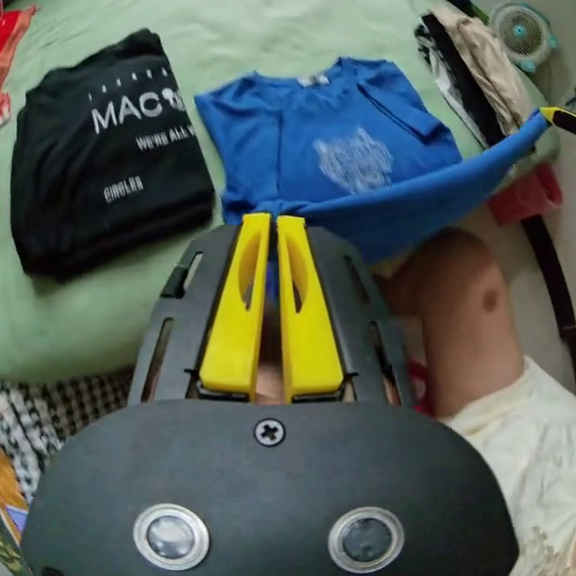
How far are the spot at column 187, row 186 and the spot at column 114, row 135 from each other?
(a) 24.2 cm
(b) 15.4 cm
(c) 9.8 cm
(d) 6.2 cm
(b)

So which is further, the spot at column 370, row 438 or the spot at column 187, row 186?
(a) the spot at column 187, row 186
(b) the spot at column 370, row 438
(a)

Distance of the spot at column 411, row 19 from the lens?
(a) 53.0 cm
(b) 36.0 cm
(a)

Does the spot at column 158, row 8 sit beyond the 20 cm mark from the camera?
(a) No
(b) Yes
(b)

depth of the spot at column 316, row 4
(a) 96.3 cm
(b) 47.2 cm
(b)

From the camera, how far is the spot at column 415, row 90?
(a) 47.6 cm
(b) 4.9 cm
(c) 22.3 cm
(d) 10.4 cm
(a)

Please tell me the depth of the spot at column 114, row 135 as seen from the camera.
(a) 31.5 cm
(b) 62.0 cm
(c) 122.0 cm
(a)

